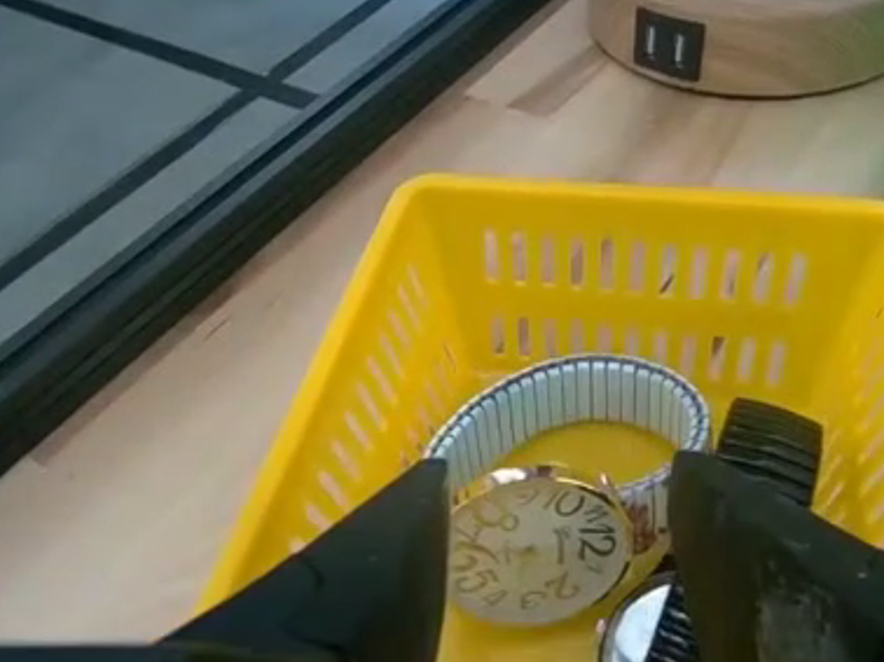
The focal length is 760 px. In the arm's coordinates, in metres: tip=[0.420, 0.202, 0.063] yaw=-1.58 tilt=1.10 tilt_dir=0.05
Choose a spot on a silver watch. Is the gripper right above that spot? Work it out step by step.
Silver watch: at (529, 546)
Spot straight below the gripper: (586, 658)
Gap right in the picture ≈ -0.009 m
Gap up in the picture ≈ 0.013 m
Picture right, in the arm's axes = (cos(yaw), sin(yaw)) = (cos(-1.58), sin(-1.58)) = (-0.009, -1.000)
Picture up, in the arm's axes = (-sin(yaw), cos(yaw)) = (1.000, -0.009)
Move = gap right × picture right + gap up × picture up = -0.009 × (-0.009, -1.000) + 0.013 × (1.000, -0.009) = (0.013, 0.009) m
Goal = tip + move = (0.420, 0.202) + (0.013, 0.009) = (0.433, 0.211) m
Distance to move = √(0.013² + 0.009²) = 0.016 m
Lined up (within 0.02 m)? 0.016 < 0.02, so yes
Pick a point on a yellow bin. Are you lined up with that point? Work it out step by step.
Yellow bin: at (655, 211)
Spot straight below the gripper: (586, 658)
Gap right in the picture ≈ 0.023 m
Gap up in the picture ≈ 0.074 m
Picture right, in the arm's axes = (cos(yaw), sin(yaw)) = (cos(-1.58), sin(-1.58)) = (-0.009, -1.000)
Picture up, in the arm's axes = (-sin(yaw), cos(yaw)) = (1.000, -0.009)
Move = gap right × picture right + gap up × picture up = 0.023 × (-0.009, -1.000) + 0.074 × (1.000, -0.009) = (0.074, -0.024) m
Goal = tip + move = (0.420, 0.202) + (0.074, -0.024) = (0.494, 0.178) m
Distance to move = √(0.074² + (-0.024)²) = 0.078 m
Lined up (within 0.02 m)? 0.078 ≥ 0.02, so no
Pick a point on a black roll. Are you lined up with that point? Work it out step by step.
Black roll: at (770, 450)
Spot straight below the gripper: (586, 658)
Gap right in the picture ≈ 0.038 m
Gap up in the picture ≈ 0.022 m
Picture right, in the arm's axes = (cos(yaw), sin(yaw)) = (cos(-1.58), sin(-1.58)) = (-0.009, -1.000)
Picture up, in the arm's axes = (-sin(yaw), cos(yaw)) = (1.000, -0.009)
Move = gap right × picture right + gap up × picture up = 0.038 × (-0.009, -1.000) + 0.022 × (1.000, -0.009) = (0.022, -0.038) m
Goal = tip + move = (0.420, 0.202) + (0.022, -0.038) = (0.442, 0.164) m
Distance to move = √(0.022² + (-0.038)²) = 0.044 m
Lined up (within 0.02 m)? 0.044 ≥ 0.02, so no
